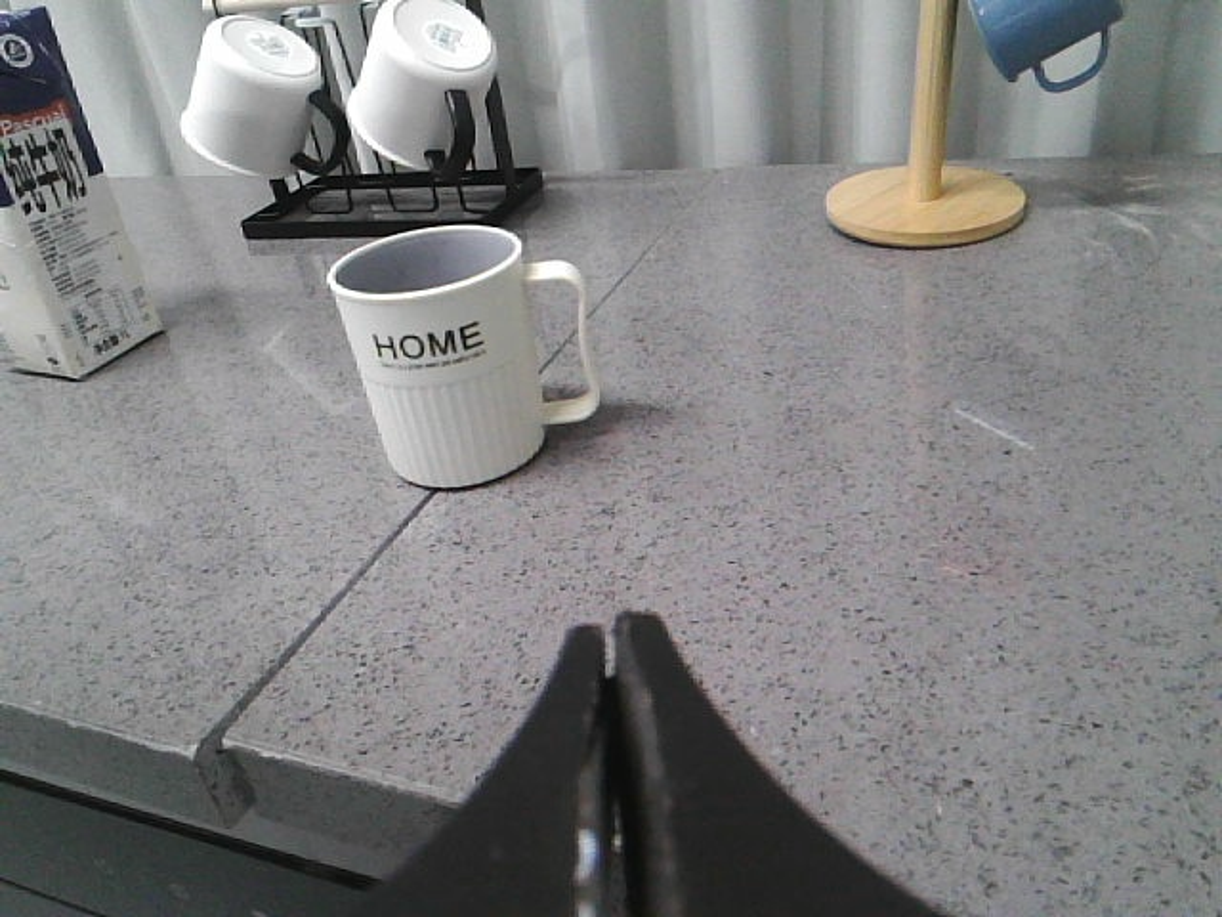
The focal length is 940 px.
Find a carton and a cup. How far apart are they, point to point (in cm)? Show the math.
Carton: pixel (79, 310), depth ≈ 56.5 cm
Cup: pixel (430, 300), depth ≈ 37.2 cm
Difference in the image plane ≈ 24.5 cm
Depth difference = 56.5 − 37.2 = 19.3 cm
Straight-line distance = √(difference in the image plane² + depth difference²) = √(24.5² + 19.3²) = 31.2 cm
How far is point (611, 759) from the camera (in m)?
0.094
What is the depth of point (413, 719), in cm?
31.1
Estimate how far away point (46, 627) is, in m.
0.377
